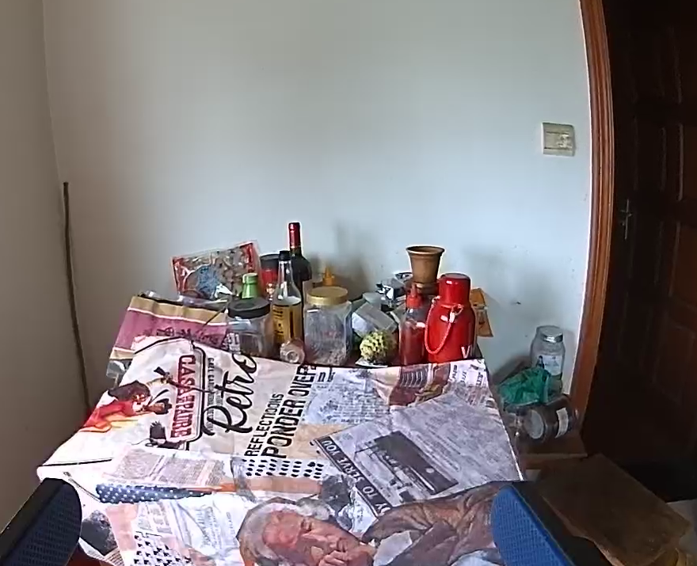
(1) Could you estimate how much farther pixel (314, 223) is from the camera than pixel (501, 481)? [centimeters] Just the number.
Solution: 66.5
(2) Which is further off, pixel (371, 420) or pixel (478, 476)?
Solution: pixel (371, 420)
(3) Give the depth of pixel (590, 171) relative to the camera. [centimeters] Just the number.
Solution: 119.1
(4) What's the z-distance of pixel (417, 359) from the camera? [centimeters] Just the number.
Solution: 105.4
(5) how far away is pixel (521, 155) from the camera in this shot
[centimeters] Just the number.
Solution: 120.6
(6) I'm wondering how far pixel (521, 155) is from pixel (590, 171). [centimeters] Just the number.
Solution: 20.2
